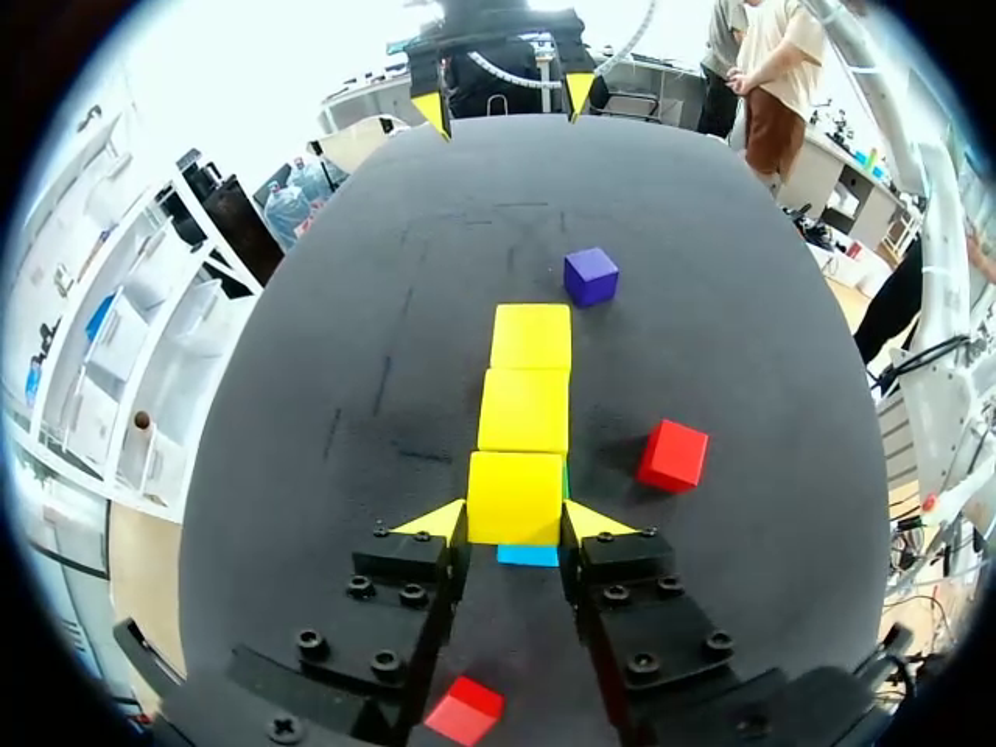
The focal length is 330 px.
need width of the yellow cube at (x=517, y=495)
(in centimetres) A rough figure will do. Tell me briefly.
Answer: 3 cm or so.
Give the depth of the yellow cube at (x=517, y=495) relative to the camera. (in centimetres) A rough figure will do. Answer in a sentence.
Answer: I'd estimate 10 cm.
